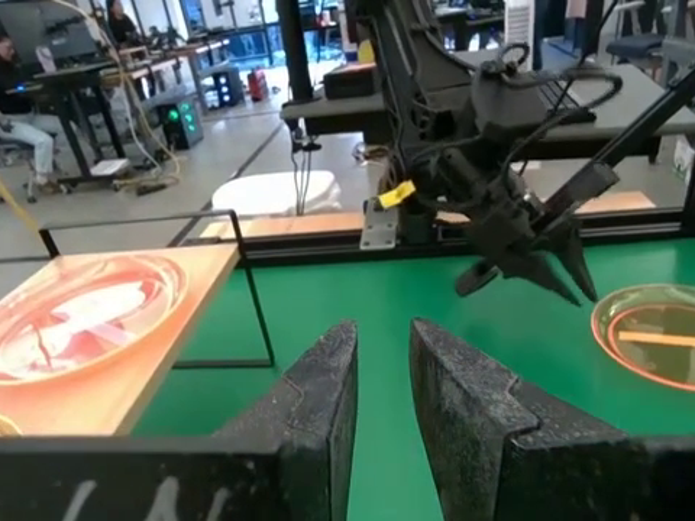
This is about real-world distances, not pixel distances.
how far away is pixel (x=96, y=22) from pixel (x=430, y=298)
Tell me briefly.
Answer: approx 4.09m
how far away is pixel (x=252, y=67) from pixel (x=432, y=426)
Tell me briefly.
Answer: approx 4.97m
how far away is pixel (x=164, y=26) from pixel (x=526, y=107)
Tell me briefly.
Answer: approx 4.70m
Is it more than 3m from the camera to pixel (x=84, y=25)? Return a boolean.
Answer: true
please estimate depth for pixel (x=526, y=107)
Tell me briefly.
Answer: 0.41m from the camera.
